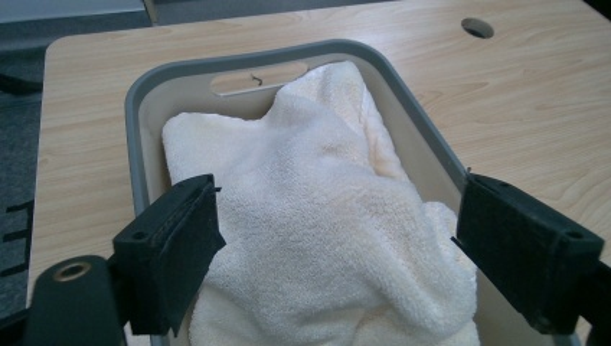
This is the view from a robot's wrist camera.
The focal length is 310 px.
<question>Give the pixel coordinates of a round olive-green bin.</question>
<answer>I can't see the round olive-green bin here.</answer>
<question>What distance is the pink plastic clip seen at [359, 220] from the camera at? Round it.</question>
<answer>This photo doesn't show any pink plastic clip.</answer>
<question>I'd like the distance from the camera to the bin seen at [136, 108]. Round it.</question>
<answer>About 8 inches</answer>
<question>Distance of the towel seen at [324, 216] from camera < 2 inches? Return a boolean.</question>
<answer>False</answer>
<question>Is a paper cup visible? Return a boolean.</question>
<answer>False</answer>
